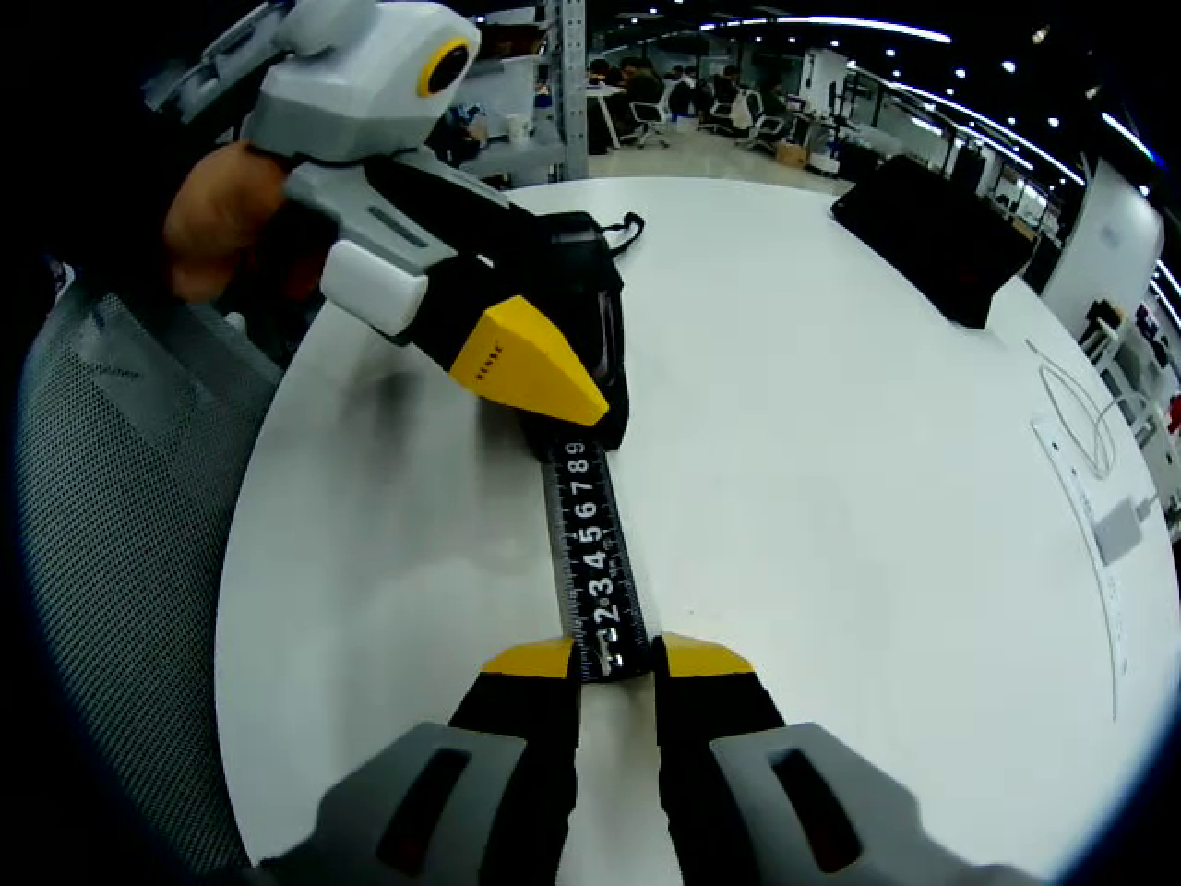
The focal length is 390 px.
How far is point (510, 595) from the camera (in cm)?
13.5
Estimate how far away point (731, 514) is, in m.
0.151
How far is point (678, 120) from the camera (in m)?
3.591
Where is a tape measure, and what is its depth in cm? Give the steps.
Position in the image: (593, 567)
Opposite edges: (555, 567), (627, 551)
Size in the image = sqrt((627 - 555)^2 + (567 - 551)^2) = 74 px
Actual size: about 2.4 cm
Distance from the camera = focal length * actual size / size in the image = 390 * 2.4 / 74 = 12.6 cm
